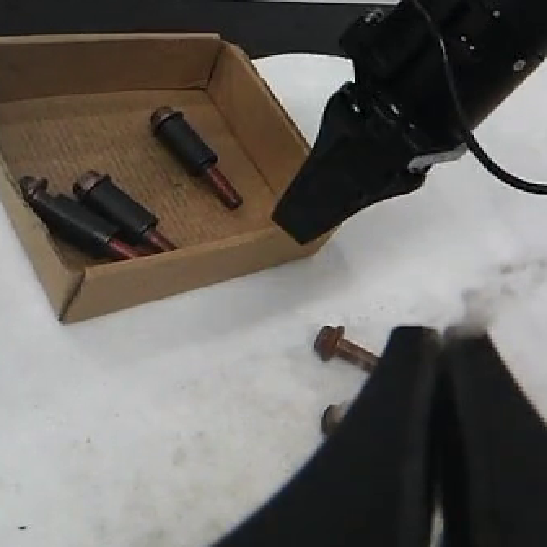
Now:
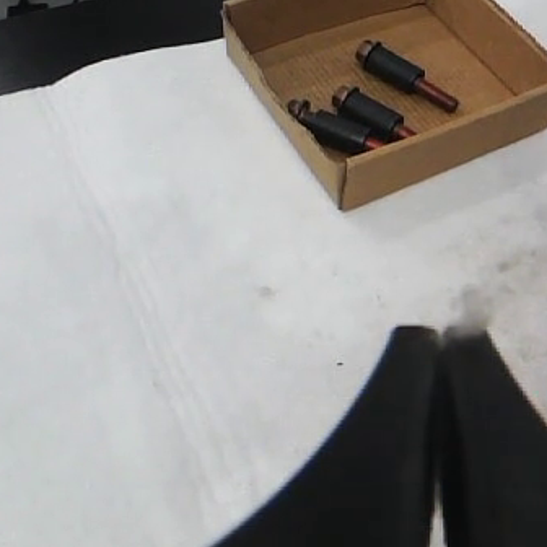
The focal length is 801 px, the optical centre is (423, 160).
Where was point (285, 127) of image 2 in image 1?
[11, 207]
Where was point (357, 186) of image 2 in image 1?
[90, 298]
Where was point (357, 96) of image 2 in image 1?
[106, 187]
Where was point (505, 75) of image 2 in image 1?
[280, 193]
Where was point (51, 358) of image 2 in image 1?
out of view
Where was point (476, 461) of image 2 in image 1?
on the gripper
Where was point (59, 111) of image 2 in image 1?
out of view
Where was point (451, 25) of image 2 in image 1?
[231, 120]
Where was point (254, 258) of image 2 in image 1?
out of view
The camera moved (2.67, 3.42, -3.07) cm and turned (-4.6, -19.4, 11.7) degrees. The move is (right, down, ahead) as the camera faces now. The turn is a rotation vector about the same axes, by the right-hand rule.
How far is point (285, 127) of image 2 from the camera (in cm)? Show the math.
In image 1: (11, 207)
Lens distortion: too large to triangulate
Depth ≈ 46.0 cm
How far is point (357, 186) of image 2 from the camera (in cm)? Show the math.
In image 1: (90, 298)
Lens distortion: small
Corrected for the turn = (90, 298) rotated by (4.6, 19.4, -11.7) degrees = (404, 258)
Parallax in y = 258 - 186 = 72 px
Pixels from centre = 258 - 160 = 98 px
Depth = (focal length × move down - pixels from centre × move ahead) / parallax = (801 × 3.42 - 98 × (-3.07)) / 72 = (2739.42 - (-300.86)) / 72 = 3040.28 / 72 = 42.2 cm
